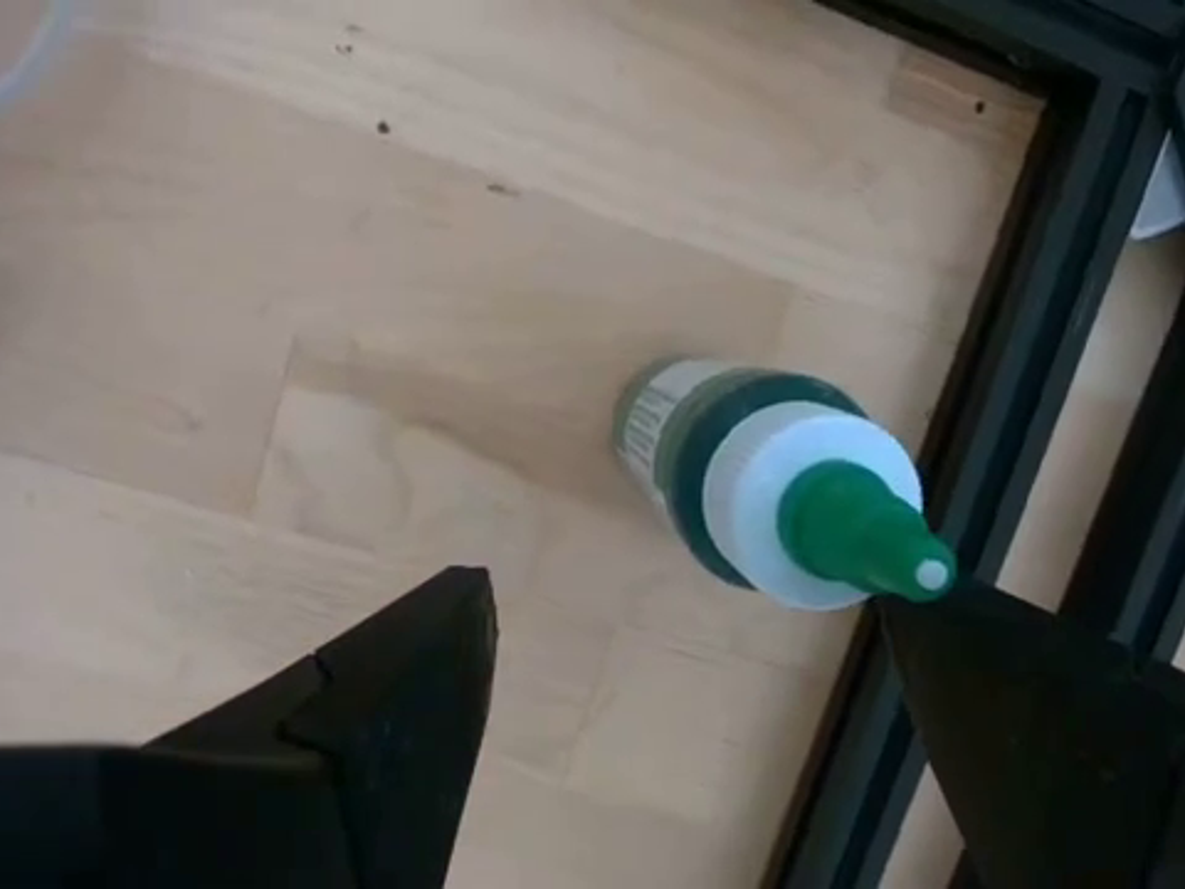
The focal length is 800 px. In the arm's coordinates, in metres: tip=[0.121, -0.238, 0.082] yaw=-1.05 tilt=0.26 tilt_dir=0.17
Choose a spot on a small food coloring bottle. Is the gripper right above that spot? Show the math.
Small food coloring bottle: at (773, 482)
Where the gripper would land: (671, 550)
Offset right in the image ≈ 0.010 m
Offset up in the image ≈ 0.014 m
Image right, in the arm's axes = (cos(yaw), sin(yaw)) = (cos(-1.05), sin(-1.05)) = (0.498, -0.867)
Image up, in the arm's axes = (-sin(yaw), cos(yaw)) = (0.867, 0.498)
Move = offset right × image right + offset up × image up = 0.010 × (0.498, -0.867) + 0.014 × (0.867, 0.498) = (0.017, -0.002) m
Target = tip + move = (0.121, -0.238) + (0.017, -0.002) = (0.138, -0.240) m
Distance to move = √(0.017² + (-0.002)²) = 0.017 m
Lined up (within 0.02 m)? 0.017 < 0.02, so yes
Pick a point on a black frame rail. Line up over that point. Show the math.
Black frame rail: at (983, 470)
Where the gripper would land: (671, 550)
Offset right in the image ≈ 0.085 m
Offset up in the image ≈ 0.003 m
Image right, in the arm's axes = (cos(yaw), sin(yaw)) = (cos(-1.05), sin(-1.05)) = (0.498, -0.867)
Image up, in the arm's axes = (-sin(yaw), cos(yaw)) = (0.867, 0.498)
Move = offset right × image right + offset up × image up = 0.085 × (0.498, -0.867) + 0.003 × (0.867, 0.498) = (0.045, -0.072) m
Target = tip + move = (0.121, -0.238) + (0.045, -0.072) = (0.166, -0.310) m
Distance to move = √(0.045² + (-0.072)²) = 0.085 m
Already lined up (within 0.02 m)? 0.085 ≥ 0.02, so no
